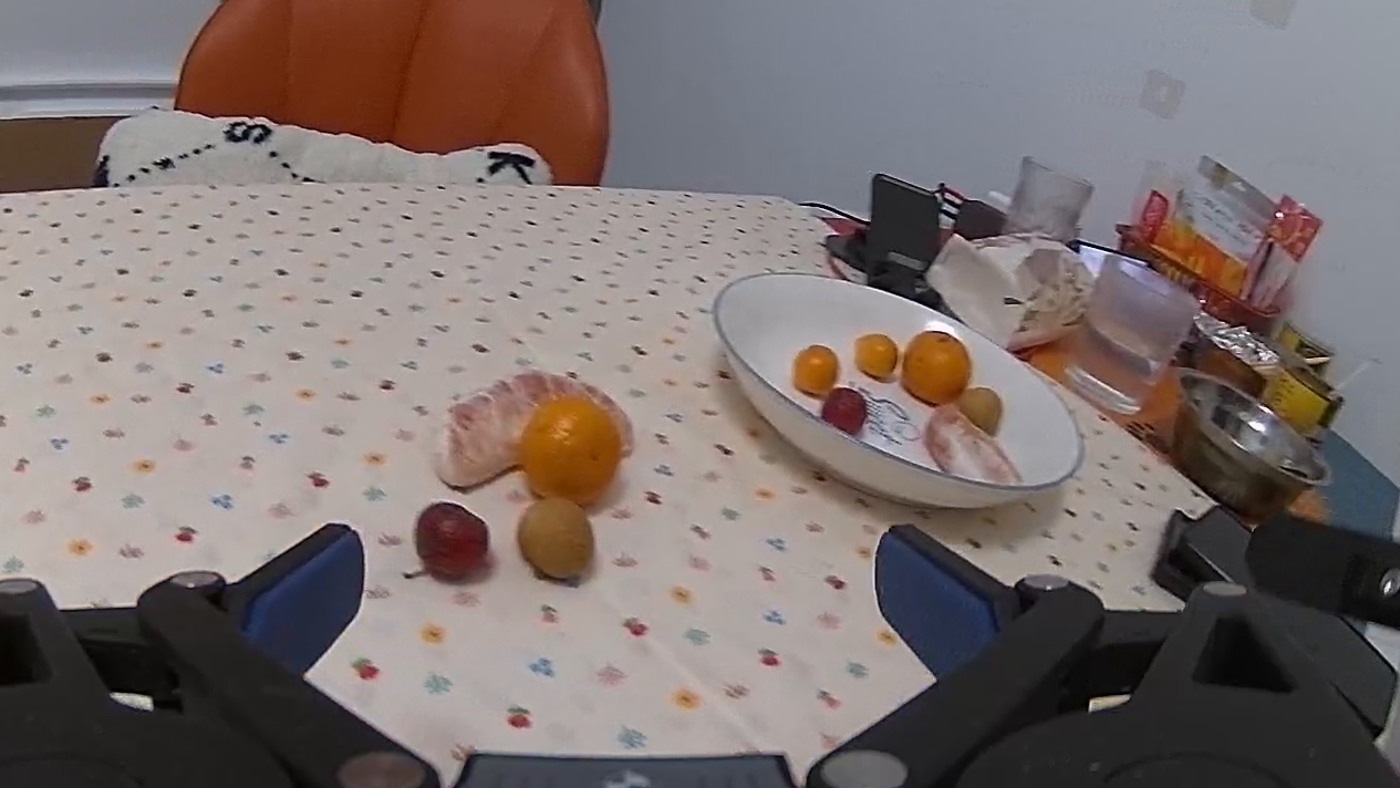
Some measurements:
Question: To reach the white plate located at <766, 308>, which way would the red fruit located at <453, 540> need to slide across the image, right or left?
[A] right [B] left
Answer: A

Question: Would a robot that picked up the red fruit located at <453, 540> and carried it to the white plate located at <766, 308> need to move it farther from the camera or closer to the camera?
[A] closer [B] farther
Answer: B

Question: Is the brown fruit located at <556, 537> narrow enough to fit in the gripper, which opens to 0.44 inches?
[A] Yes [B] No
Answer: B

